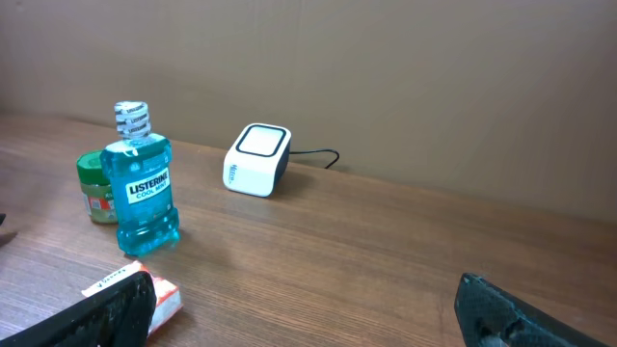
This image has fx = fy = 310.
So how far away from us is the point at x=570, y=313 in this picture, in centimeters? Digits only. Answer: 35.0
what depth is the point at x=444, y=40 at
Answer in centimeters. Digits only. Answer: 52.7
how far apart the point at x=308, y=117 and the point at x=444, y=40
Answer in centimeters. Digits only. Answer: 27.9
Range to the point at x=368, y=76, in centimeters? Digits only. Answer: 58.2
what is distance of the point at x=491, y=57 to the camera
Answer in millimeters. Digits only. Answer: 520
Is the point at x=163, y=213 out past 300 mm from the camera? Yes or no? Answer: Yes.
